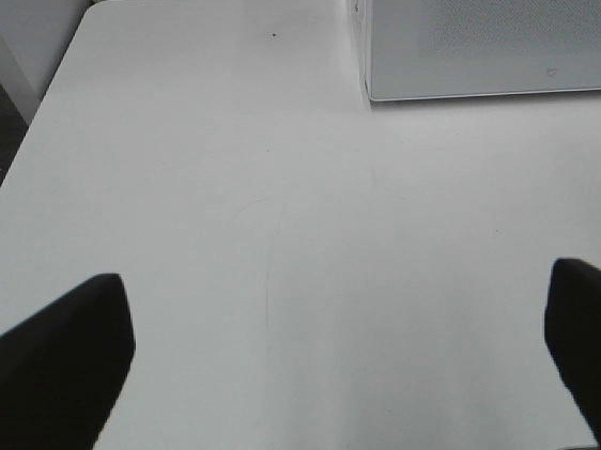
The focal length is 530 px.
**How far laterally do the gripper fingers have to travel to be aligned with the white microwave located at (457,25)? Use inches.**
right: 4.3 inches

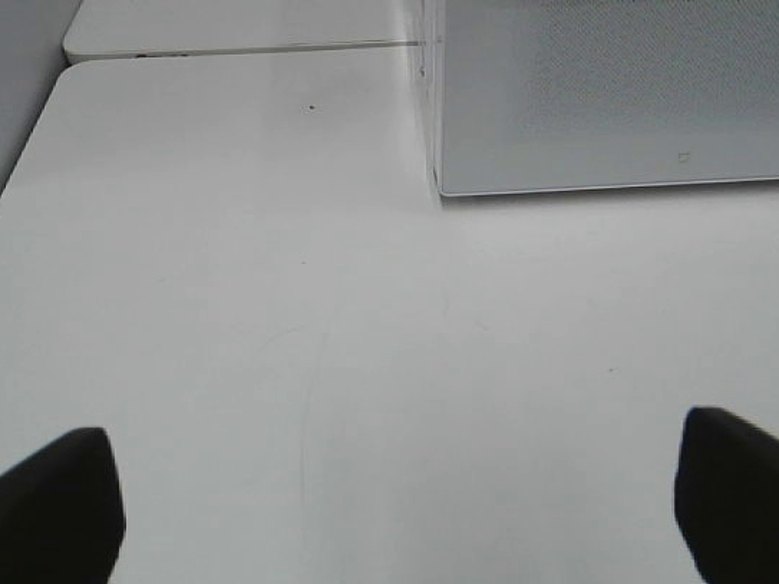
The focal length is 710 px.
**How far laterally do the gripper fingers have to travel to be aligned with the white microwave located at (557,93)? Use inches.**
right: 4.3 inches

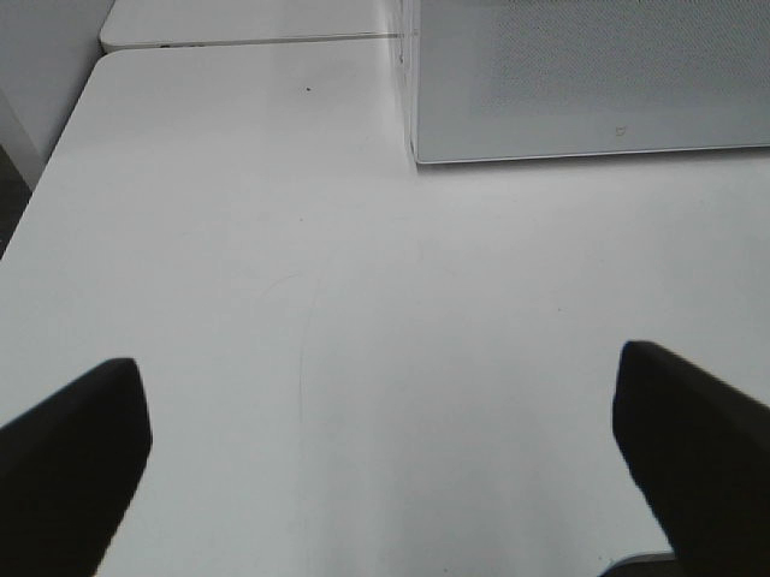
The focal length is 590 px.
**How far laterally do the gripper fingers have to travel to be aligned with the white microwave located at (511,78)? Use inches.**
right: 4.2 inches

